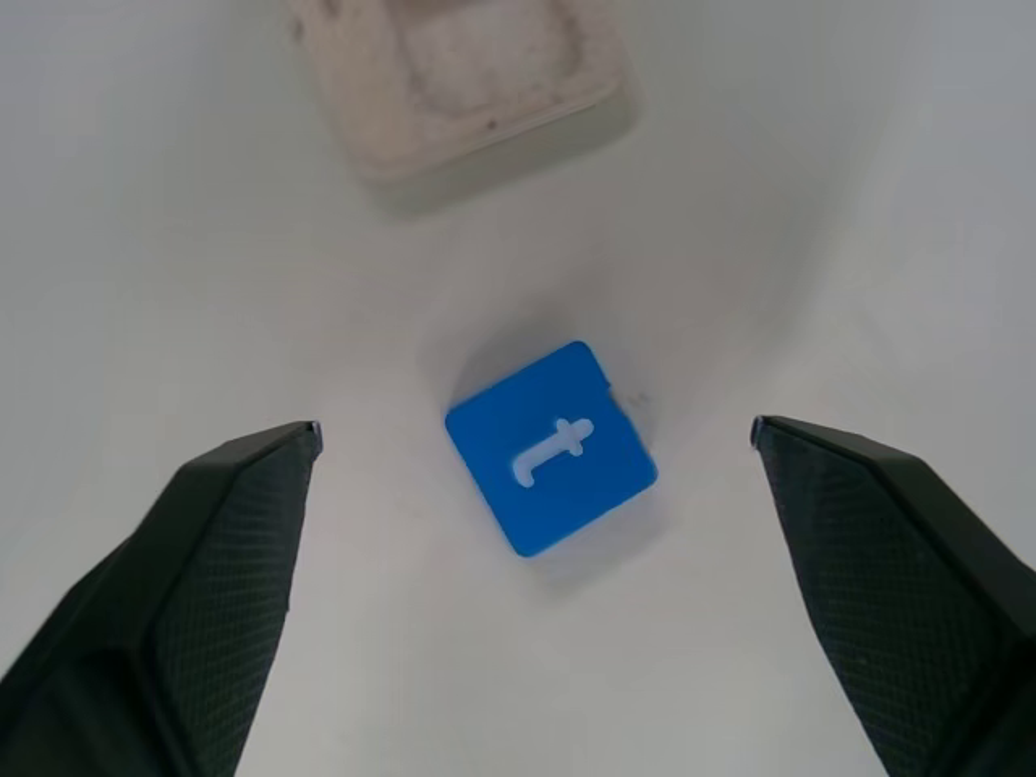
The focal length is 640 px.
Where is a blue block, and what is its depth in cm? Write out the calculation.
Pixel: (547, 445)
Opposite edges: (510, 375), (592, 521)
Apparent size = sqrt((592 - 510)^2 + (521 - 375)^2) = 167 px
Real size ≈ 3.3 cm
Depth = focal length * real size / apparent size = 640 * 3.3 / 167 = 12.6 cm
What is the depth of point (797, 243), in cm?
14.7
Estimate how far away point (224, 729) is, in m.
0.069
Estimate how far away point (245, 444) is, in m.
0.088
